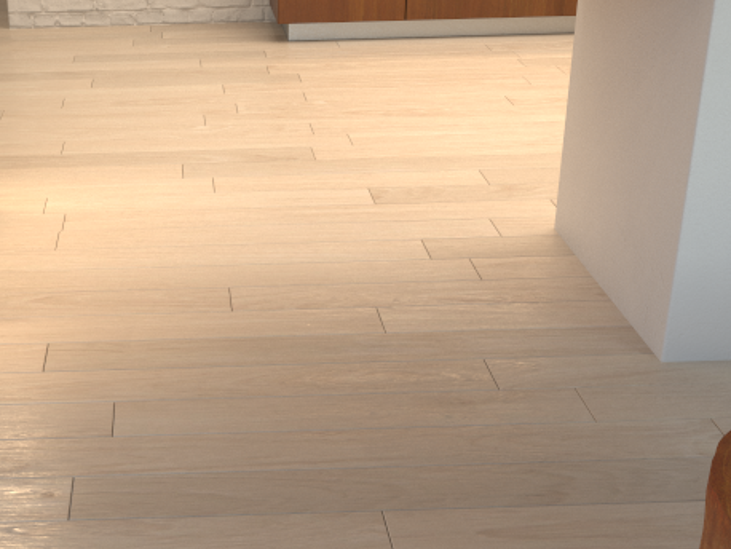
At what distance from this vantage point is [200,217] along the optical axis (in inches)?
169

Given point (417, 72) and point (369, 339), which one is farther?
point (417, 72)

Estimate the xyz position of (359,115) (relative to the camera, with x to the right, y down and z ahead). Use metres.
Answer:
(-0.03, -0.60, 5.53)

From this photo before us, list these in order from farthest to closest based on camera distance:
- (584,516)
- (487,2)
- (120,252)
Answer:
(487,2), (120,252), (584,516)

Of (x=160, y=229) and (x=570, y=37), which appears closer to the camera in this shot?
(x=160, y=229)

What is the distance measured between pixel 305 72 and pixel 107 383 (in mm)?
3344

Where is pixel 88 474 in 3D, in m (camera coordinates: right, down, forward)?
(-0.55, 0.39, 2.70)

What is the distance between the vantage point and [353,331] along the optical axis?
3.46 meters

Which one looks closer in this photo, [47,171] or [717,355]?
[717,355]

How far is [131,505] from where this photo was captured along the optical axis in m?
2.59

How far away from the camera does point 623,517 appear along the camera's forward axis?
262 centimetres

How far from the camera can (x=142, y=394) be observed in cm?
307

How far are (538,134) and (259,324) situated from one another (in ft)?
6.85

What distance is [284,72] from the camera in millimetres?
6262

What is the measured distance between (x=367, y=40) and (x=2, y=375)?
4095 millimetres

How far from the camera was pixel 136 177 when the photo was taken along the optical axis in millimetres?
4700

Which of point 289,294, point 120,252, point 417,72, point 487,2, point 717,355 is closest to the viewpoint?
point 717,355

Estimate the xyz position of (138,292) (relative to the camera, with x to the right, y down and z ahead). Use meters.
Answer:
(-0.60, 0.05, 3.68)

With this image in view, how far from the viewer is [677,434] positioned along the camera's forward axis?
296cm

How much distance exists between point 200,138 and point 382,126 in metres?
0.68

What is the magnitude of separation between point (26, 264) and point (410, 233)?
44.1 inches

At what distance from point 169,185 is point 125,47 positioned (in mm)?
2371

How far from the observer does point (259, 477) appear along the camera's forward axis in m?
2.72
